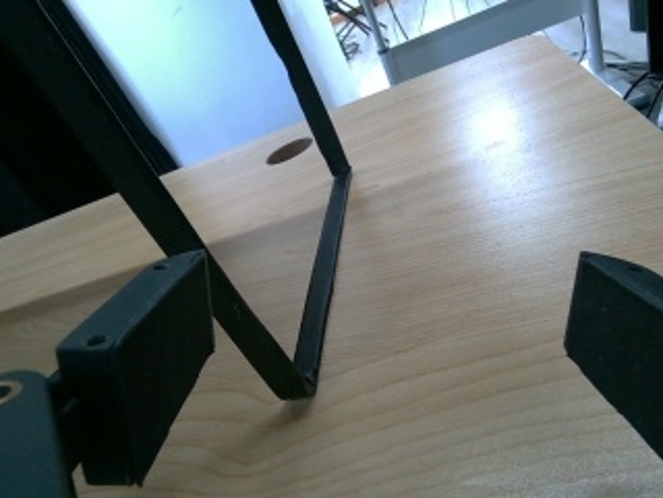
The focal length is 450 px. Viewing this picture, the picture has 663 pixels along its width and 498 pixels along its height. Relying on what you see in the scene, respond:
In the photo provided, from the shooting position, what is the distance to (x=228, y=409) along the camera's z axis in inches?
7.46

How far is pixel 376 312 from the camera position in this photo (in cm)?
19.9

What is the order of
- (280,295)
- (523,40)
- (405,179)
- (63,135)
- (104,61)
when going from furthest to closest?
(104,61) > (63,135) > (523,40) > (405,179) > (280,295)

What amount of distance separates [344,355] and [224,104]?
1795 millimetres

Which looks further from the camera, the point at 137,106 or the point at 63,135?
the point at 137,106

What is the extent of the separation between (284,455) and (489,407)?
7.3 centimetres

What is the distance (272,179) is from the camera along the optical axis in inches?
15.45

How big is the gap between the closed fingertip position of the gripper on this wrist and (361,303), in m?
0.097

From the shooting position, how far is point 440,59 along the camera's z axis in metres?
1.736

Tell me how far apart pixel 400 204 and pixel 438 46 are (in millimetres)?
1668

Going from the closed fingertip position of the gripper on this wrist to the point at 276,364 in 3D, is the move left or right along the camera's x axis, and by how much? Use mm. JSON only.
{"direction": "left", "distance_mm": 33}

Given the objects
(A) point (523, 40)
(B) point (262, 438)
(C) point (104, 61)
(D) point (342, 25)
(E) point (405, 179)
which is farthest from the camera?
(D) point (342, 25)

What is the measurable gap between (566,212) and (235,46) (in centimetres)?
171.8

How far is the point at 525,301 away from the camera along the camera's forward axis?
0.551 ft

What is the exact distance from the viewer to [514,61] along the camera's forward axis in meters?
0.381

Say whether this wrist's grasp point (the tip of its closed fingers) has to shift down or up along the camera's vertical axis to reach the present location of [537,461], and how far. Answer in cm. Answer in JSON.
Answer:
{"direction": "down", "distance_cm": 5.3}

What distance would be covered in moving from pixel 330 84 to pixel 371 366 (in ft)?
6.258

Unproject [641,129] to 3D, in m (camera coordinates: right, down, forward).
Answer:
(0.160, -0.062, 0.225)

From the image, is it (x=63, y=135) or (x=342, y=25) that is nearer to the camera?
(x=63, y=135)

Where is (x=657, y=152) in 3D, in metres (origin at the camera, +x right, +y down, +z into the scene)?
(0.155, -0.046, 0.206)

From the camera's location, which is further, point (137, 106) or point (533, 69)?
point (137, 106)

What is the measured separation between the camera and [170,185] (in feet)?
1.694

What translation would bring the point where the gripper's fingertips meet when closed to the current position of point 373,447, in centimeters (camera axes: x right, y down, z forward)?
(0.1, 5.9, 3.5)

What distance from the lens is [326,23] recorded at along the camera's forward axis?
83.32 inches

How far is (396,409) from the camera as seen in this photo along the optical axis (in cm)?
15.5

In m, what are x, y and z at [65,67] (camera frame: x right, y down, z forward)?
(-0.062, -0.042, 0.107)

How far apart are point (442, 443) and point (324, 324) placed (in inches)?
3.18
